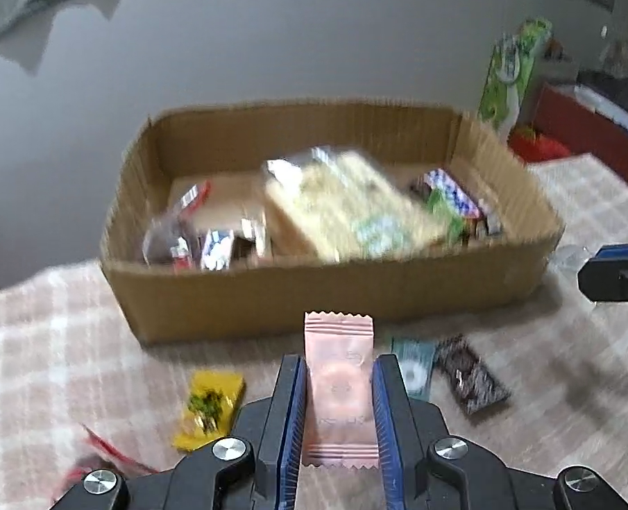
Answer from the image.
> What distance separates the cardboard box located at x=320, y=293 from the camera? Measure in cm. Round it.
21 centimetres
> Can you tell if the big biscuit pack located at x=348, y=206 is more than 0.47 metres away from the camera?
No
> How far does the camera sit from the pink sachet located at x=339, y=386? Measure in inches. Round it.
5 inches
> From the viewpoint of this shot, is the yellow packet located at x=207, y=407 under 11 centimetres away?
No
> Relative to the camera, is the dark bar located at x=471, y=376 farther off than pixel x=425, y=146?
No
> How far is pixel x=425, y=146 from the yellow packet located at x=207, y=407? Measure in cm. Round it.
27 centimetres
